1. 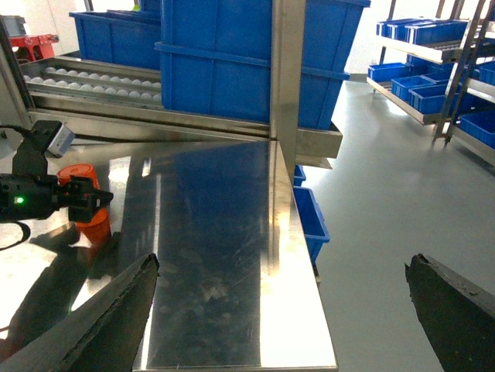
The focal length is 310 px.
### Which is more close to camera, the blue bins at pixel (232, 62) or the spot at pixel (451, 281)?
The spot at pixel (451, 281)

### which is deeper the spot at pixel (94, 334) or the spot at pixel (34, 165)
The spot at pixel (34, 165)

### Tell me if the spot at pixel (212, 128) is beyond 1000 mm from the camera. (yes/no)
No

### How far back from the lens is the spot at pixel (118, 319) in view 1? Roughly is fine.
75 mm

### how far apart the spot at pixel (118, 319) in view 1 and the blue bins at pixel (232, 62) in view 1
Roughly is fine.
776 mm

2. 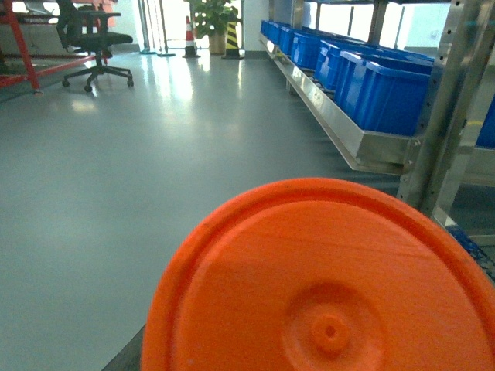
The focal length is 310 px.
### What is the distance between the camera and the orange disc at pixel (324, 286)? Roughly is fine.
76 mm

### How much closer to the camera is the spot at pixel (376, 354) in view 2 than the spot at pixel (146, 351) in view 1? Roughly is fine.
220 mm

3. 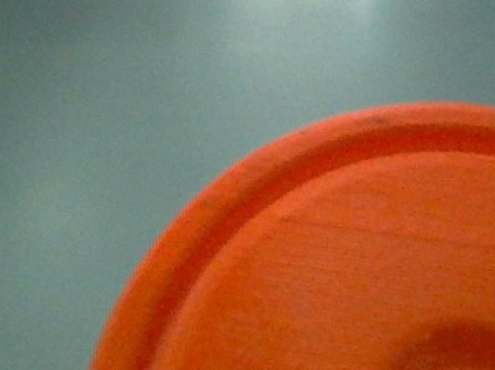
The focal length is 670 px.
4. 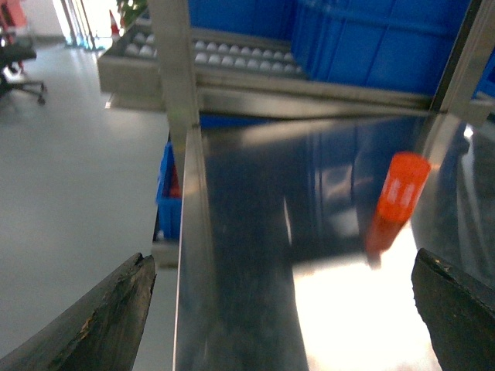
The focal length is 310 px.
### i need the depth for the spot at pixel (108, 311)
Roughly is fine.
74 mm

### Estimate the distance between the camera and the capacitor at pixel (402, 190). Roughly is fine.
399 mm

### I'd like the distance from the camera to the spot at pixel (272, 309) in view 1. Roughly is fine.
334 mm

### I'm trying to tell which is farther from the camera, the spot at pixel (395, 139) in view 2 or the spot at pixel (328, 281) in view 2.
The spot at pixel (395, 139) in view 2

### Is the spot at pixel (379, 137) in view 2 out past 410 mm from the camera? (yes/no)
Yes

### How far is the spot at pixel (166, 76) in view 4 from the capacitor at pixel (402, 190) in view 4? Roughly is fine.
466 mm

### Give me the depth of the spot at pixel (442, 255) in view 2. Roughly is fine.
76 mm

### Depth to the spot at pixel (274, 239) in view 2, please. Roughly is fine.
78 mm

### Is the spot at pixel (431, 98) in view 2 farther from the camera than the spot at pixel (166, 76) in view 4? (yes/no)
Yes

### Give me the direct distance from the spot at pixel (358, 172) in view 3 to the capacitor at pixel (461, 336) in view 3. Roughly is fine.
23 mm

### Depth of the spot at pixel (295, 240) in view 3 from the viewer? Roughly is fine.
82 mm

